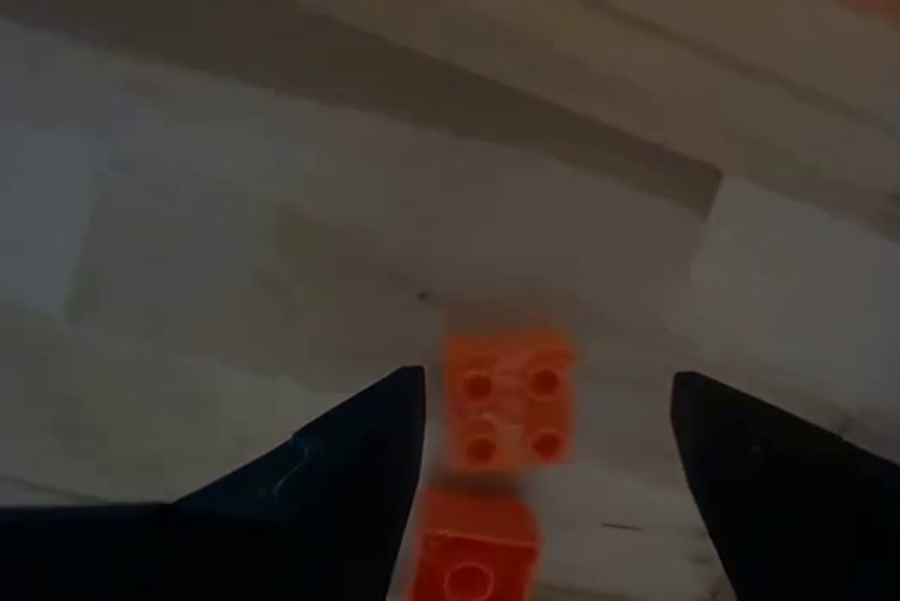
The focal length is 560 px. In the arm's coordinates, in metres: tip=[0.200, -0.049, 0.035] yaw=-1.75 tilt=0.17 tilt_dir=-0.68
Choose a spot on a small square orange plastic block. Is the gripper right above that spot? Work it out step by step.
Small square orange plastic block: pixel (506, 369)
Going straight down, the gripper lands at: (533, 335)
Gap right in the picture: about -0.008 m
Gap up in the picture: about -0.007 m
Picture right, in the arm's axes = (cos(yaw), sin(yaw)) = (cos(-1.75), sin(-1.75)) = (-0.178, -0.984)
Picture up, in the arm's axes = (-sin(yaw), cos(yaw)) = (0.984, -0.178)
Move = gap right * picture right + gap up * picture up = -0.008 * (-0.178, -0.984) + (-0.007) * (0.984, -0.178) = (-0.005, 0.009) m
Target = tip + move = (0.200, -0.049) + (-0.005, 0.009) = (0.195, -0.040) m
Distance to move = sqrt((-0.005)^2 + 0.009^2) = 0.010 m
Lined up (within 0.02 m)? 0.010 < 0.02, so yes
